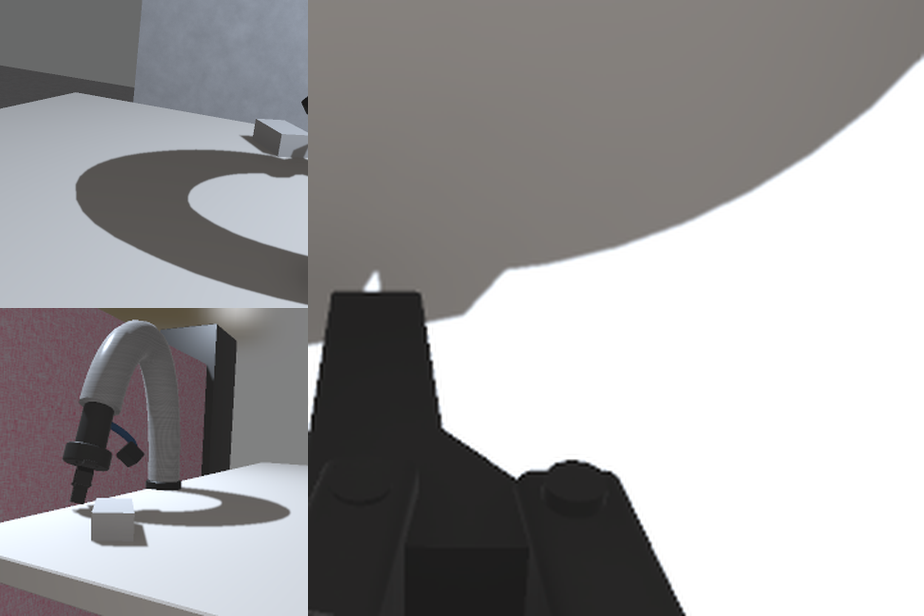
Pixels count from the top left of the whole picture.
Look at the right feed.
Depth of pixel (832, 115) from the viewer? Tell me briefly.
The depth of pixel (832, 115) is 12.2 cm.

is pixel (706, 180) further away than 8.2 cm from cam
yes

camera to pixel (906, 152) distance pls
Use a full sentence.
From where the picture was taken, pixel (906, 152) is about 13.1 cm away.

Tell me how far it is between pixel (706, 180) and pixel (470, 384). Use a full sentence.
Measured point to point, pixel (706, 180) and pixel (470, 384) are 3.9 cm apart.

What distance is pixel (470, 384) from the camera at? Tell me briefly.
Judging by eye, pixel (470, 384) is 13.3 cm from the camera.

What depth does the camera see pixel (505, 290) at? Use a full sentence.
Seen from the camera, pixel (505, 290) lies at a depth of 12.4 cm.

